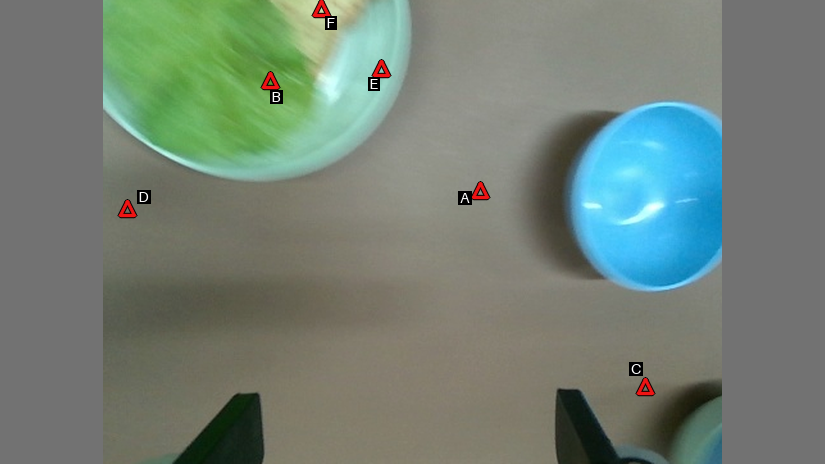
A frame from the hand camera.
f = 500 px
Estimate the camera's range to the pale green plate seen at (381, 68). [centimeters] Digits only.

34.0

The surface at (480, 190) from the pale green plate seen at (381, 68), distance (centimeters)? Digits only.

11.5

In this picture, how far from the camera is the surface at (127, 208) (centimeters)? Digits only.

34.4

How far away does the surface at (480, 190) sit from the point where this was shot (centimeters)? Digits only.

37.7

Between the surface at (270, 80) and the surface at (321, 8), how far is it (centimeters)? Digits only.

5.6

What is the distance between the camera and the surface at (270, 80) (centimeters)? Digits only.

31.2

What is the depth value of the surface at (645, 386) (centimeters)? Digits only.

42.8

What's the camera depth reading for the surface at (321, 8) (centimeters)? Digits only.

31.1

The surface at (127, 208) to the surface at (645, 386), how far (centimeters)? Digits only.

43.3

